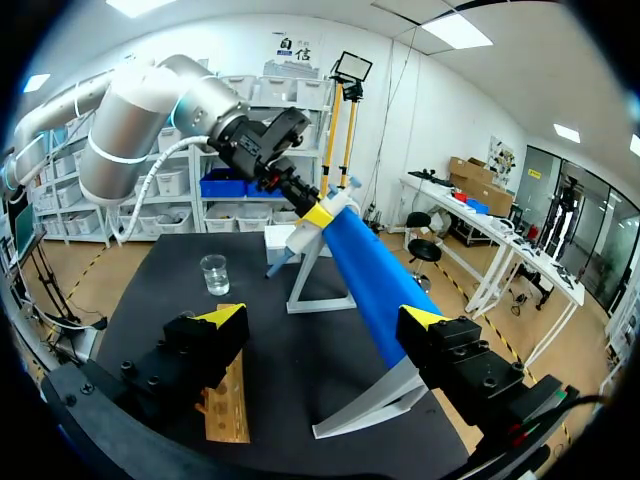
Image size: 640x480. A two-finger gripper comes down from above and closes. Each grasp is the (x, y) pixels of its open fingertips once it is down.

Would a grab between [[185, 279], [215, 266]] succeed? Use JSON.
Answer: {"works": false, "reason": "finger_hits_object"}

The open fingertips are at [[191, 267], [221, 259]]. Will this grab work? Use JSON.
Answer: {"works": false, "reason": "slips"}

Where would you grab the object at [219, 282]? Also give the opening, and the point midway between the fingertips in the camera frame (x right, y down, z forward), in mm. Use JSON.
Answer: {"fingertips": [[198, 275], [231, 268]], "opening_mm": 84, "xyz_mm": [-262, 92, 453]}

